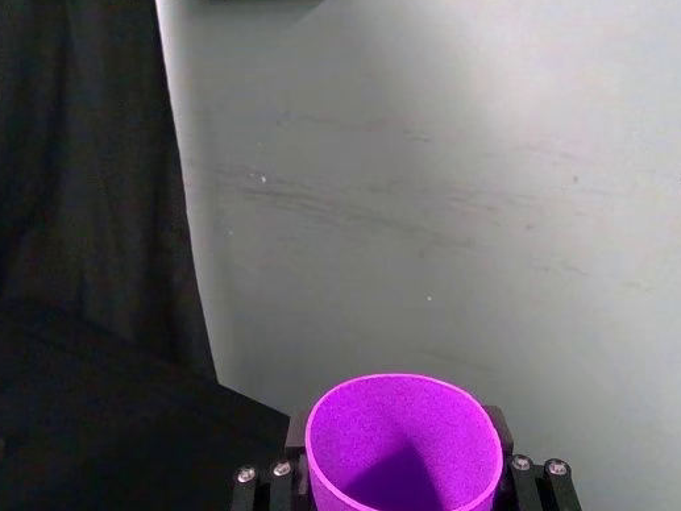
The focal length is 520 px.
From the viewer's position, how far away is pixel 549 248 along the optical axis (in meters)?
0.66

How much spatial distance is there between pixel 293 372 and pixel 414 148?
1.636 feet

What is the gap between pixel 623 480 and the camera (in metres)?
0.70

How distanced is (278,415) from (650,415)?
1.548 ft

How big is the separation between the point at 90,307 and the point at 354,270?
49.0 cm

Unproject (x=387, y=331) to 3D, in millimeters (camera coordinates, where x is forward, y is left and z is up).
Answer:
(839, -77, -122)

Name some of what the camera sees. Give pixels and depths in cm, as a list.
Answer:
- dark curtain [58, 133]: 84.6 cm
- cup [399, 464]: 16.5 cm

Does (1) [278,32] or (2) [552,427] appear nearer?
(2) [552,427]

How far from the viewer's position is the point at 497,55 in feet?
2.06

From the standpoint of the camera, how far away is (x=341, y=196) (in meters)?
0.81

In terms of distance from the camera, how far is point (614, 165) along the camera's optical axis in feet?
1.94

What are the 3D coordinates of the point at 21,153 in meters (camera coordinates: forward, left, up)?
(0.816, 0.496, 0.160)

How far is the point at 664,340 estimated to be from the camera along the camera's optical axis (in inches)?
24.27

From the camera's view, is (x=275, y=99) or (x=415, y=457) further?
(x=275, y=99)

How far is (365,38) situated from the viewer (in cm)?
71.8

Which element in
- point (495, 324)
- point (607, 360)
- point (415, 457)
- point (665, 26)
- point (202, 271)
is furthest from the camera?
point (202, 271)

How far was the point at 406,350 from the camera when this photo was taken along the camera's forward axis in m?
0.83

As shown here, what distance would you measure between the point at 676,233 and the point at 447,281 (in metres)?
0.30
